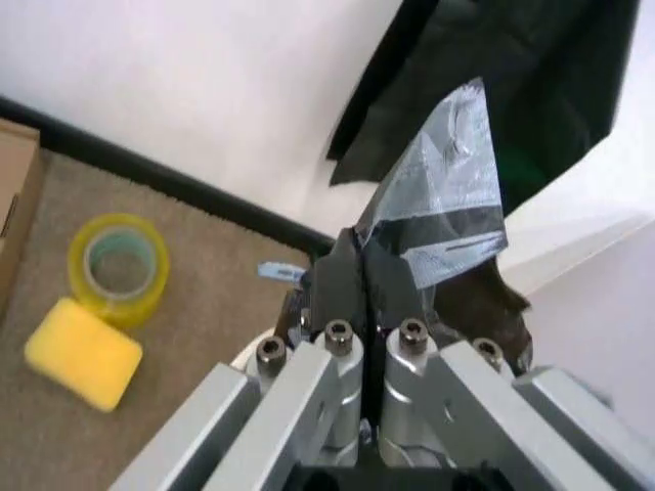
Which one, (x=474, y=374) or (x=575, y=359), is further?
(x=575, y=359)

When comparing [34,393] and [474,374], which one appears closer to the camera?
[474,374]

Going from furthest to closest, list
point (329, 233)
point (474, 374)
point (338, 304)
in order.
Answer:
1. point (329, 233)
2. point (338, 304)
3. point (474, 374)

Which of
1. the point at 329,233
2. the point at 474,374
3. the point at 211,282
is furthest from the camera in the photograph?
the point at 329,233

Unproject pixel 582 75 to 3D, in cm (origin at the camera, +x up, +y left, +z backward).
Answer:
(15.8, -30.7, -39.8)

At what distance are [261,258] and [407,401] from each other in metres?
0.565

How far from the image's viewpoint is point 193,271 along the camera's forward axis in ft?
1.818

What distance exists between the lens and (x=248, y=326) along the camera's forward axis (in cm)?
57.1

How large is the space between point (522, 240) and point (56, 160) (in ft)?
2.819

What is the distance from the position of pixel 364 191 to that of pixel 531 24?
0.300 meters

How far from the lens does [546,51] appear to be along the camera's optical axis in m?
0.386

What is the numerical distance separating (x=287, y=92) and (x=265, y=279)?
271 mm

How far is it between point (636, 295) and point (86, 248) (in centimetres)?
95.3

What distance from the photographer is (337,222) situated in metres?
0.648

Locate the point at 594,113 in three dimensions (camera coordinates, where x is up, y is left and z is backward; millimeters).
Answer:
(130, -337, -420)

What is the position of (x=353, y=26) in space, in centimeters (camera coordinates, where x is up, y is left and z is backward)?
(20.3, -3.0, -40.1)

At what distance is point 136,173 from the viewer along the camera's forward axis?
0.538m

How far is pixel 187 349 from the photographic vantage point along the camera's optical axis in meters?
0.505

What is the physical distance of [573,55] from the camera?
387 mm

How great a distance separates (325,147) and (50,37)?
1.204 feet

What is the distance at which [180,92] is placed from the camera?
0.453 m

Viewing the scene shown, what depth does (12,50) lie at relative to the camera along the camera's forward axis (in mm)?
407

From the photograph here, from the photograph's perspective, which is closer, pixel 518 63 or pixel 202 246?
pixel 518 63
